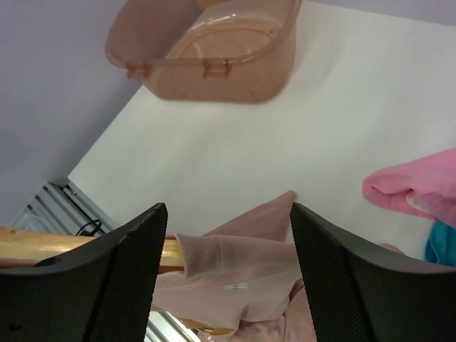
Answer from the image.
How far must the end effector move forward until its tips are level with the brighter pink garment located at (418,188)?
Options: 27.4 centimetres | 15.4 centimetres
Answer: 15.4 centimetres
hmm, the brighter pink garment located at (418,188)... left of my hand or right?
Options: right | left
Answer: right
